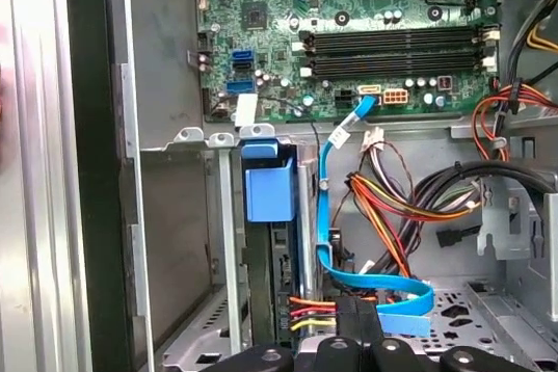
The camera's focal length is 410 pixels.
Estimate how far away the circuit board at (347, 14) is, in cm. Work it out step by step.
Actual size ≈ 24.6 cm
Edges: (197, 14), (497, 14)
Size in pixels = 497 - 197 = 300 px
Distance = focal length * actual size / size in pixels = 410 * 24.6 / 300 = 33.6 cm
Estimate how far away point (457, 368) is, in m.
0.10
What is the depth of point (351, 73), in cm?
33.3
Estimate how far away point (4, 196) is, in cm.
37.5
